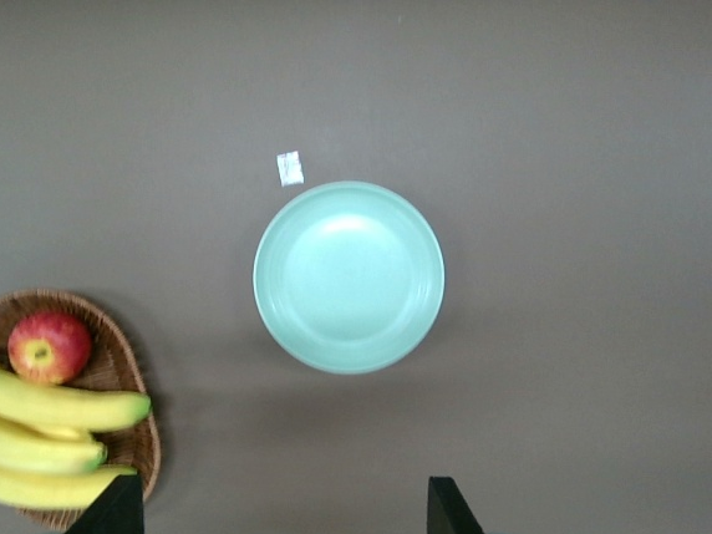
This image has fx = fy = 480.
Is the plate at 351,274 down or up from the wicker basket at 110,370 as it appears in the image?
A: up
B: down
A
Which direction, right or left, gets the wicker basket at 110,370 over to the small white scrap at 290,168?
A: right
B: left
A
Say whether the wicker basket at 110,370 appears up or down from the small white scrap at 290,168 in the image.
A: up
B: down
B
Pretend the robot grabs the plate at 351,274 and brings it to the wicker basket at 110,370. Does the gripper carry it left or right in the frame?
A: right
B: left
B
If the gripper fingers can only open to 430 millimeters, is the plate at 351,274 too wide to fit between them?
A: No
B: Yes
A
